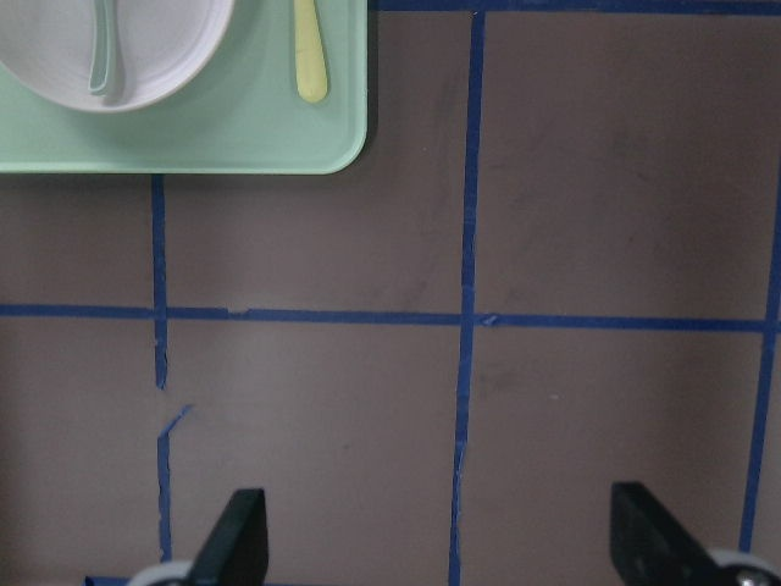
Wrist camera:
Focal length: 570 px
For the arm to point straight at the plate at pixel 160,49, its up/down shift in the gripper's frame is 21.0 centimeters up.
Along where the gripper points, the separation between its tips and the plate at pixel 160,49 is 27.6 centimeters.
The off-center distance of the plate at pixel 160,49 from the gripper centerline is 18.5 centimeters left.
